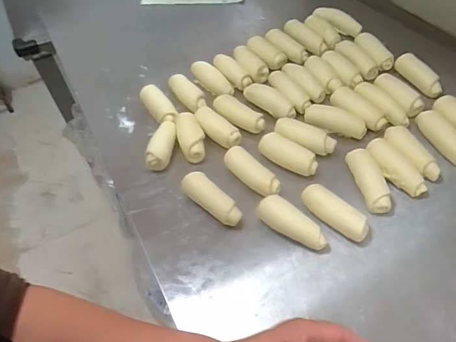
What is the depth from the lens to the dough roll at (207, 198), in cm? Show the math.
Edges: (185, 175), (238, 223)
Actual size across the view ≈ 9.6 cm
Size in pixels = √((238 - 185)² + (223 - 175)²) = 72 px
Focal length ≈ 400 px
Depth = focal length · actual size / size in pixels = 400 · 9.6 / 72 = 53.3 cm
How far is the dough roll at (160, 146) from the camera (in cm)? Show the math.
Edges: (167, 120), (154, 171)
Actual size across the view ≈ 8.1 cm
Size in pixels = √((167 - 154)² + (171 - 120)²) = 53 px
Depth = focal length · actual size / size in pixels = 400 · 8.1 / 53 = 61.1 cm
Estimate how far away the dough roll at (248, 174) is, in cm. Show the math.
Edges: (227, 150), (278, 194)
Actual size across the view ≈ 9.4 cm
Size in pixels = √((278 - 227)² + (194 - 150)²) = 67 px
Depth = focal length · actual size / size in pixels = 400 · 9.4 / 67 = 56.1 cm
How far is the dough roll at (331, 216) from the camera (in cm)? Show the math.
Edges: (303, 190), (367, 235)
Actual size across the view ≈ 9.9 cm
Size in pixels = √((367 - 303)² + (235 - 190)²) = 78 px
Depth = focal length · actual size / size in pixels = 400 · 9.9 / 78 = 50.8 cm
